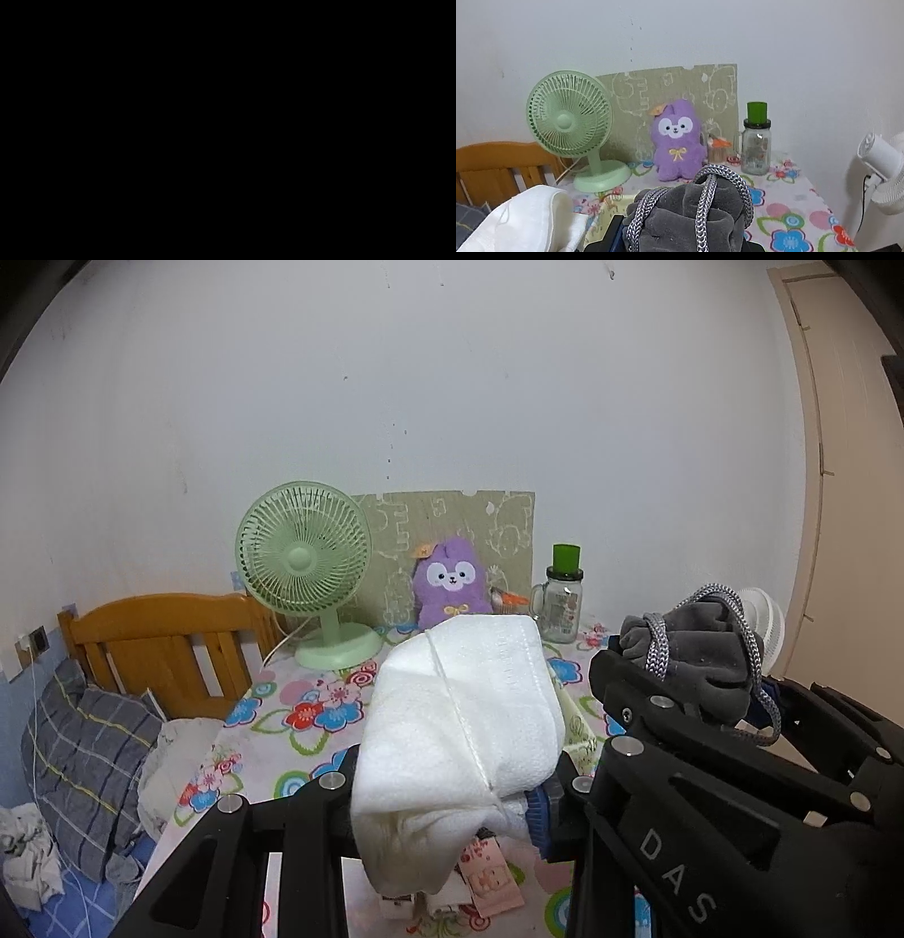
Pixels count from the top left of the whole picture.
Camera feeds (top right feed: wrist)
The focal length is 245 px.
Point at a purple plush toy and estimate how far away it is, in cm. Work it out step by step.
Pixel: (678, 141)
Endpoints: (652, 142), (700, 138)
Apparent size = √((700 - 652)² + (142 - 138)²) = 48 px
Actual size ≈ 12.8 cm
Depth = focal length · actual size / apparent size = 245 · 12.8 / 48 = 65.3 cm
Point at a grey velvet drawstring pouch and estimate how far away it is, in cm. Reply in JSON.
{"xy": [688, 242], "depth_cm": 7.9}
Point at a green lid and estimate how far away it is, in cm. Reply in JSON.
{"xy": [757, 112], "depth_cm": 56.5}
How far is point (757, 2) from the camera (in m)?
0.56
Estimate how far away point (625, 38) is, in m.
0.63
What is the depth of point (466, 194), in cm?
89.5
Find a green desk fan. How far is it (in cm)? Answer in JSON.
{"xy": [573, 134], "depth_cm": 51.7}
